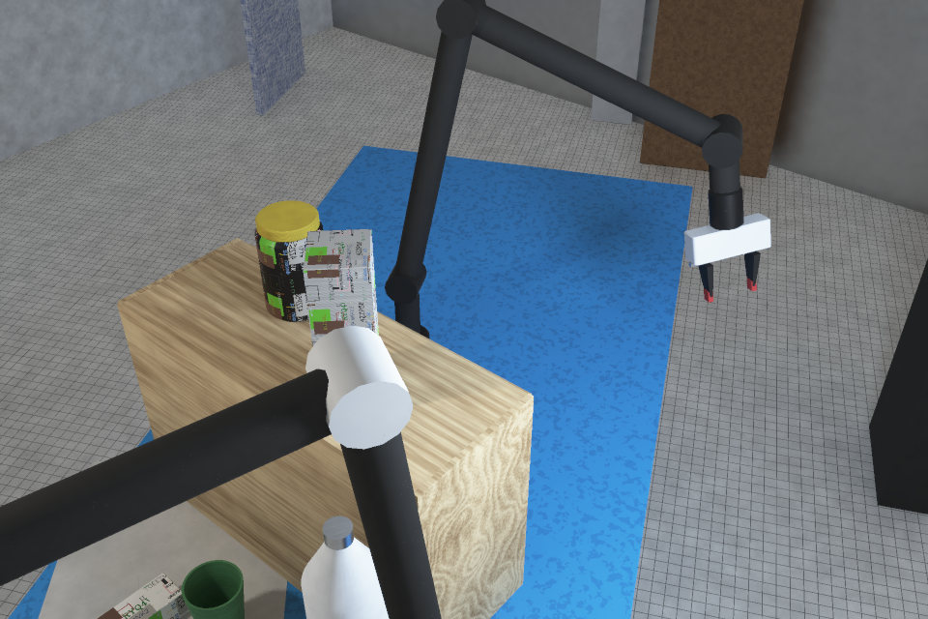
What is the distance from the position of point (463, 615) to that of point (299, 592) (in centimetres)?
24.0

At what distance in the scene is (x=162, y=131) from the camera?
399.1 centimetres

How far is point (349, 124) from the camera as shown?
4.040 meters

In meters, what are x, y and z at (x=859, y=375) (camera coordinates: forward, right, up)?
(2.737, 1.138, -0.190)

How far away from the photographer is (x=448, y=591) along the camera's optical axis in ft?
3.560

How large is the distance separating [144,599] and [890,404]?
6.162 feet

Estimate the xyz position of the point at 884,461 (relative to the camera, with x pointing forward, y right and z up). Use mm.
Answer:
(2346, 1035, -375)

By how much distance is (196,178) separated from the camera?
3666 millimetres

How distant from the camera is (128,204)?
3510mm

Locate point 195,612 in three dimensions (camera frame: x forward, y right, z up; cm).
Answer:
(112.7, -31.7, -35.9)

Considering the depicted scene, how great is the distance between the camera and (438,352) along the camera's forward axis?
1.122 m

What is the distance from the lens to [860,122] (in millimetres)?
3439

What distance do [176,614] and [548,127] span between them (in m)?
3.118

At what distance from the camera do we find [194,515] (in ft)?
4.445

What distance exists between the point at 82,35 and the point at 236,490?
320.9 centimetres

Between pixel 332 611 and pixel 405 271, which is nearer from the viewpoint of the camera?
pixel 332 611

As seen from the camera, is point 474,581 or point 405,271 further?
point 405,271

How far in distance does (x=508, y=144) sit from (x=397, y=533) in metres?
3.238

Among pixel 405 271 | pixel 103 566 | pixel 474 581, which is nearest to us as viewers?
pixel 474 581

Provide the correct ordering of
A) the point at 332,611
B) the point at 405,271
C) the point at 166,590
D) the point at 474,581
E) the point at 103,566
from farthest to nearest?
the point at 405,271 → the point at 103,566 → the point at 166,590 → the point at 474,581 → the point at 332,611

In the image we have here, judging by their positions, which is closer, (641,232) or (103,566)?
(103,566)

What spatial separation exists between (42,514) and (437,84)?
86.9 cm

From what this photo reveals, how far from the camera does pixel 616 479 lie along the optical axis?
1410 millimetres
